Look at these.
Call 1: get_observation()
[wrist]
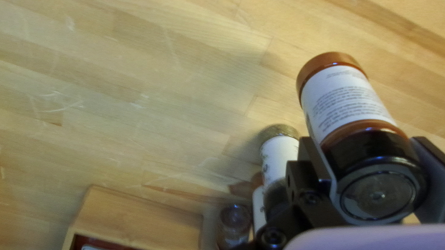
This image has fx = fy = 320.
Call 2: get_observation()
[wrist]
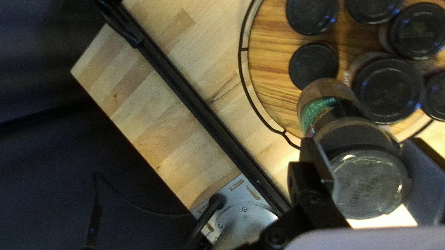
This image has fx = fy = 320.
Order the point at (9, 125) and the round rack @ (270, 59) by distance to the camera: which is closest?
the round rack @ (270, 59)
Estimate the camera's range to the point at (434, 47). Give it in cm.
24.7cm
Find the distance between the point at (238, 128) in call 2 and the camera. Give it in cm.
46.4cm
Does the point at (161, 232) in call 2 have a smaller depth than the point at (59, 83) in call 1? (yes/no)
no
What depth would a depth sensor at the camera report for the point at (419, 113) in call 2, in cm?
36.5cm
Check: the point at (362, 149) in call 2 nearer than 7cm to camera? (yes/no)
no
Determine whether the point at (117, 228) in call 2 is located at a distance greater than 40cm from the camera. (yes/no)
yes
